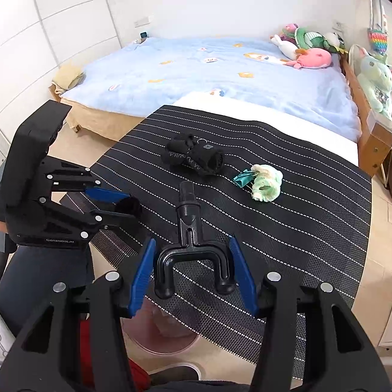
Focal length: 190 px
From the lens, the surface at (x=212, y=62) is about 76.5 centimetres away.
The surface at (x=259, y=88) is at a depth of 48.5 centimetres.
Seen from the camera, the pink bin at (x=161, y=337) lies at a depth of 44.6 centimetres.
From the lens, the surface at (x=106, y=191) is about 20.4 centimetres away.
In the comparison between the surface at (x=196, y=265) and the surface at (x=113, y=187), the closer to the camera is the surface at (x=196, y=265).
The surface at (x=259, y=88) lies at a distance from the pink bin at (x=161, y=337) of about 83.1 centimetres.
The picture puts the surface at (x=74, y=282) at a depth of 24.5 centimetres.
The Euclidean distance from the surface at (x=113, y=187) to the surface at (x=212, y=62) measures 86.3 centimetres.
